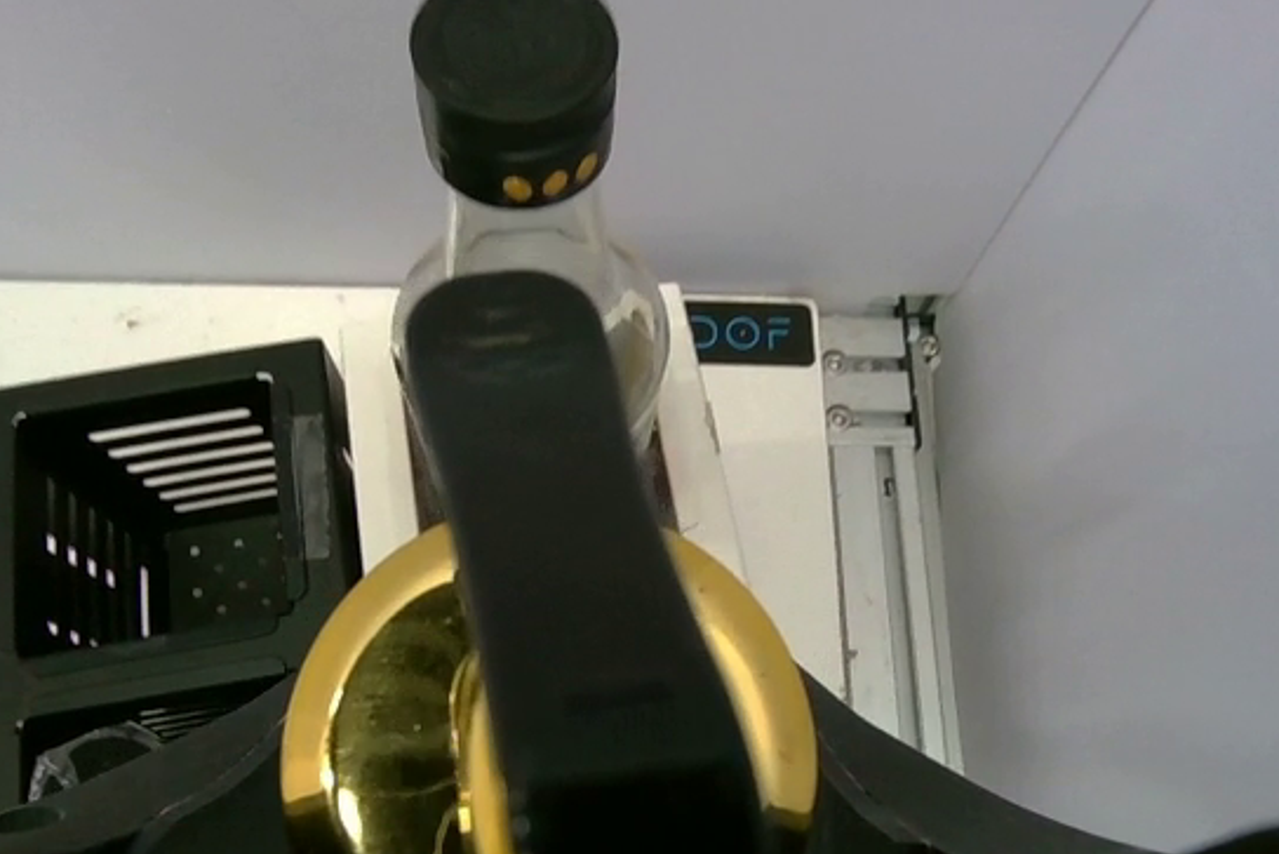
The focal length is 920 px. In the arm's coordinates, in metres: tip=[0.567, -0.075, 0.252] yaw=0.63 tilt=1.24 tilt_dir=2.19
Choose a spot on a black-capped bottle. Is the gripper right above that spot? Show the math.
Black-capped bottle: at (516, 83)
Going straight down, the gripper lands at: (563, 657)
Error right in the image ~ -0.007 m
Error up in the image ~ 0.075 m
Image right, in the arm's axes = (cos(yaw), sin(yaw)) = (cos(0.63), sin(0.63)) = (0.808, 0.589)
Image up, in the arm's axes = (-sin(yaw), cos(yaw)) = (-0.589, 0.808)
Move = error right * image right + error up * image up = -0.007 * (0.808, 0.589) + 0.075 * (-0.589, 0.808) = (-0.050, 0.056) m
New position = tip + move = (0.567, -0.075) + (-0.050, 0.056) = (0.517, -0.019) m
Length of the move = sqrt((-0.050)**2 + 0.056**2) = 0.075 m
Lined up (within 0.02 m)? 0.075 >= 0.02, so no
